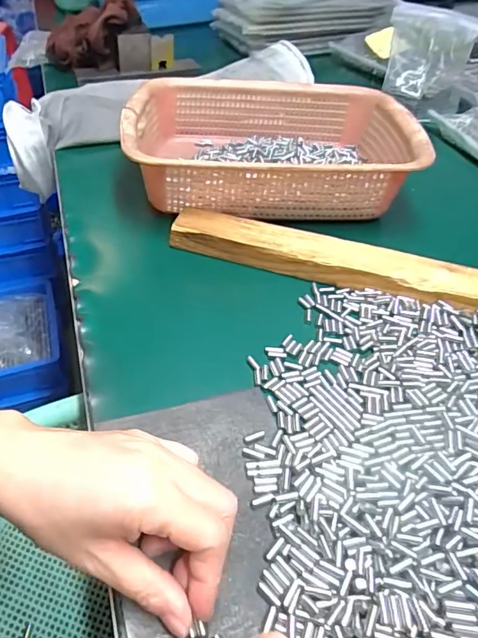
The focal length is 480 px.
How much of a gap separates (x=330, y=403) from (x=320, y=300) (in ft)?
0.35

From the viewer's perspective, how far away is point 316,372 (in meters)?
0.35

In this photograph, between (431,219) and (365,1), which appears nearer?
(431,219)

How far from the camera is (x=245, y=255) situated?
43.5cm

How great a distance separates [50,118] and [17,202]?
0.57 metres

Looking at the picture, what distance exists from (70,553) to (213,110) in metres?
0.52

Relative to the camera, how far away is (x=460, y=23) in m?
0.62

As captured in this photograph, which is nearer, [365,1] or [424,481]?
[424,481]

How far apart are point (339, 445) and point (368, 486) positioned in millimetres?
30

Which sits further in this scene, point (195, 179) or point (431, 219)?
point (431, 219)

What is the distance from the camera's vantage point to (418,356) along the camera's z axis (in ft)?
1.20

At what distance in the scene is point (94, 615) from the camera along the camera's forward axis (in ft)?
1.13

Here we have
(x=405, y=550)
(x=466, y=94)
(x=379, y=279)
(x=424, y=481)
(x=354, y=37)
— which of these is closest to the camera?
(x=405, y=550)

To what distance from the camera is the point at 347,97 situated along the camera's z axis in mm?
587

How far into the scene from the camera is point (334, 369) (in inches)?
13.98

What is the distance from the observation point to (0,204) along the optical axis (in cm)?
106.1

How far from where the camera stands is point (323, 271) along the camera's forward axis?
42.1 cm

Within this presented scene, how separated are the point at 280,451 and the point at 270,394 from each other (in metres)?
0.04

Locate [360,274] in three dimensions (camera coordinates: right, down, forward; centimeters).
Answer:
(9.6, -3.7, 41.3)

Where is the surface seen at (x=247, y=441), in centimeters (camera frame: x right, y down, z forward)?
(0.3, 7.6, 30.5)

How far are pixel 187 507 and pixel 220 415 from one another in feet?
0.33

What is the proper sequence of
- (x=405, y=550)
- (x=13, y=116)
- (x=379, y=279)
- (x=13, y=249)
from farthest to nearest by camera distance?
1. (x=13, y=249)
2. (x=13, y=116)
3. (x=379, y=279)
4. (x=405, y=550)

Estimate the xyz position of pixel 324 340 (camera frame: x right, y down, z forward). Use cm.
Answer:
(6.1, 1.6, 37.6)
